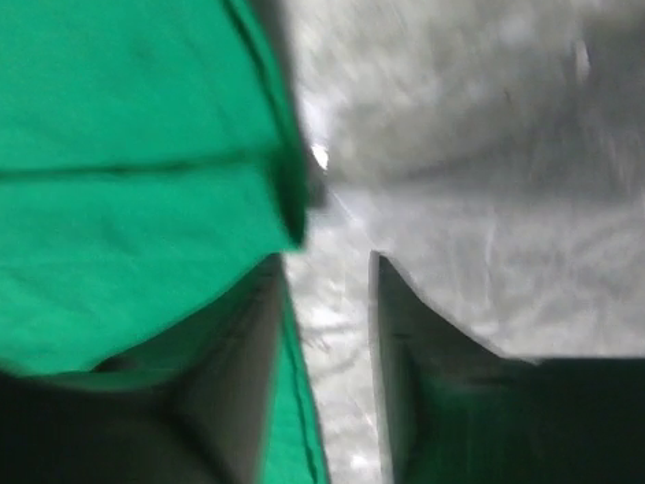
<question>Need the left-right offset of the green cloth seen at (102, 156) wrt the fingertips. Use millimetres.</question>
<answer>left 78 mm</answer>
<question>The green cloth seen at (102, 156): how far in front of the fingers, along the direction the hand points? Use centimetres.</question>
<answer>4.7 cm</answer>
